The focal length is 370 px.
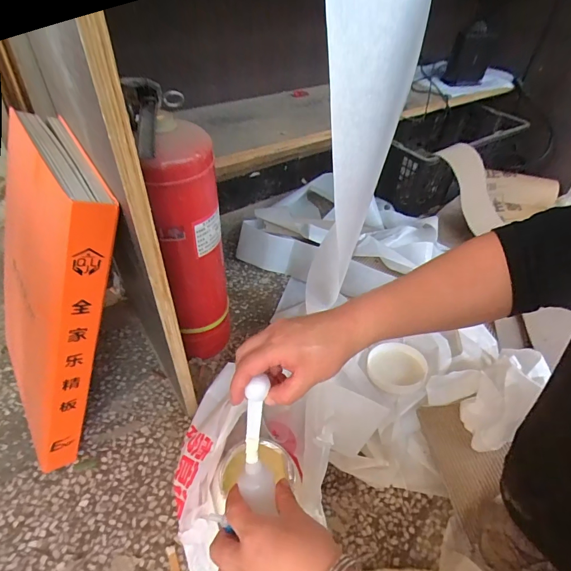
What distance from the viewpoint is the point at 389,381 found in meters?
0.586

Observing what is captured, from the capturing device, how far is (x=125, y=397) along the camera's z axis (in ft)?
2.050

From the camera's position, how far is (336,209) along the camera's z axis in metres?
0.437

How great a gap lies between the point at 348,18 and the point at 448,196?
3.151 ft

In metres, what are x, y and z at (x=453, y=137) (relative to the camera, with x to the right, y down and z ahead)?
(0.565, -0.497, 1.234)

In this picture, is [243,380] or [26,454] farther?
[26,454]

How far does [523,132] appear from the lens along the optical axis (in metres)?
1.134

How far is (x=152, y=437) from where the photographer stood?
22.77 inches

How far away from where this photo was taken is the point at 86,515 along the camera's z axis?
1.641 ft

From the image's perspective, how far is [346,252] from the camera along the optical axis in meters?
0.509

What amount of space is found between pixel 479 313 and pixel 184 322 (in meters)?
0.426

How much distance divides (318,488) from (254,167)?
29.91 inches

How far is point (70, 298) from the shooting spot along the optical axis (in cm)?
39.2

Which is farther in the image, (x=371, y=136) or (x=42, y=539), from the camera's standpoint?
(x=42, y=539)

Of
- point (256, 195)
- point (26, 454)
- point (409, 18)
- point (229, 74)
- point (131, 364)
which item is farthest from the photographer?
point (256, 195)

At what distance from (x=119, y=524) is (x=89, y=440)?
137 mm

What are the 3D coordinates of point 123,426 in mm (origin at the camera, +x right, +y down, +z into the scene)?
(-261, 226, 590)

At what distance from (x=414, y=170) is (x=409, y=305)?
28.49 inches

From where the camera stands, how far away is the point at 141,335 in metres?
0.708

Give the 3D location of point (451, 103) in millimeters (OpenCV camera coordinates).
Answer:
(450, -493, 993)

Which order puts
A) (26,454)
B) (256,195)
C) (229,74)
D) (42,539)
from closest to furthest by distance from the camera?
(42,539)
(26,454)
(229,74)
(256,195)

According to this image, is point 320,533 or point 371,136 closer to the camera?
point 320,533

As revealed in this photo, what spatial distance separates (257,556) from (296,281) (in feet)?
1.903
